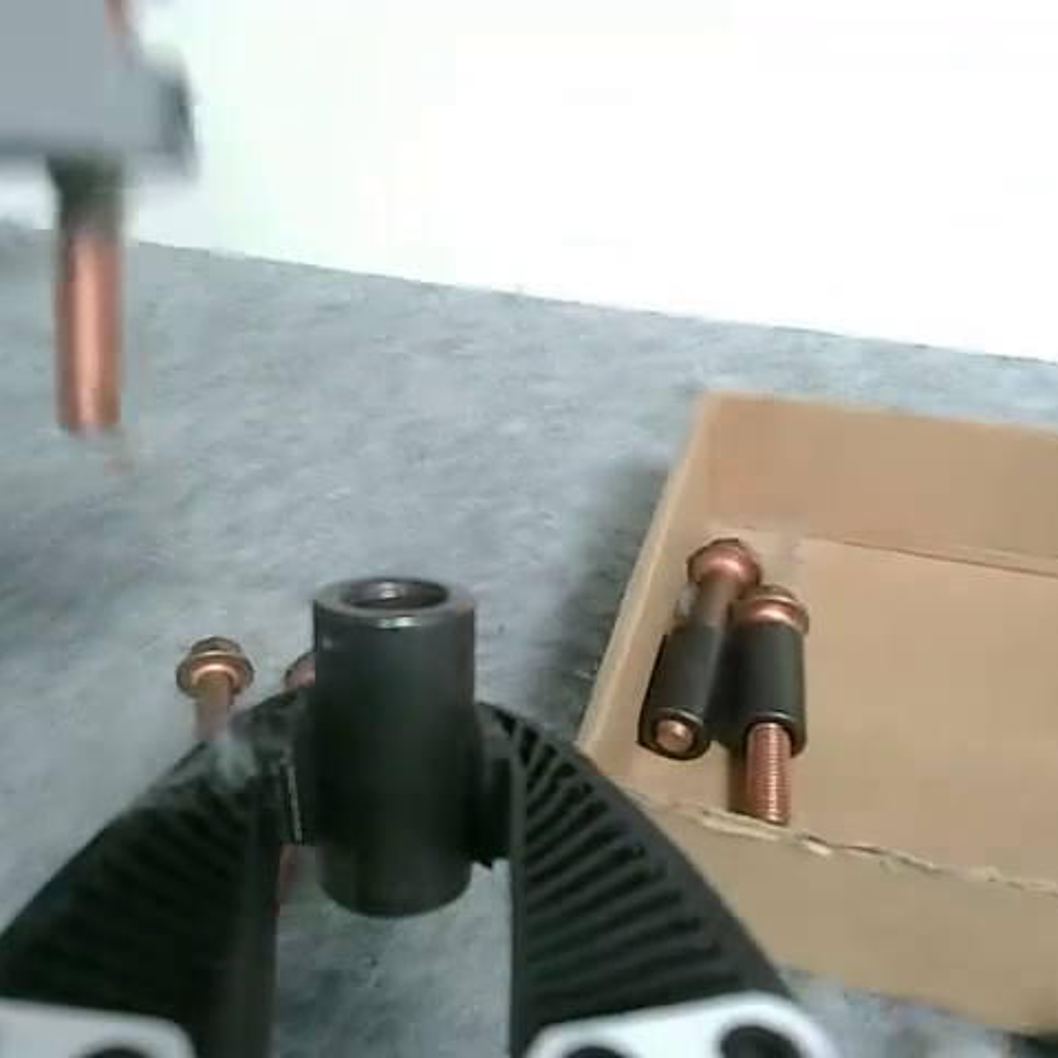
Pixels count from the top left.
For this image, determine the depth of the upright sleeve at (x=389, y=706). (Unit: centimetres) Leave out the unit.
10.8

Tell me how long the upright sleeve at (x=389, y=706) is, end to end. (Unit: centimetres) Leave out the unit.
3.9

Judging by the image, how wide do you think the upright sleeve at (x=389, y=706) is? (Unit: centimetres) Leave out the unit.
2.1

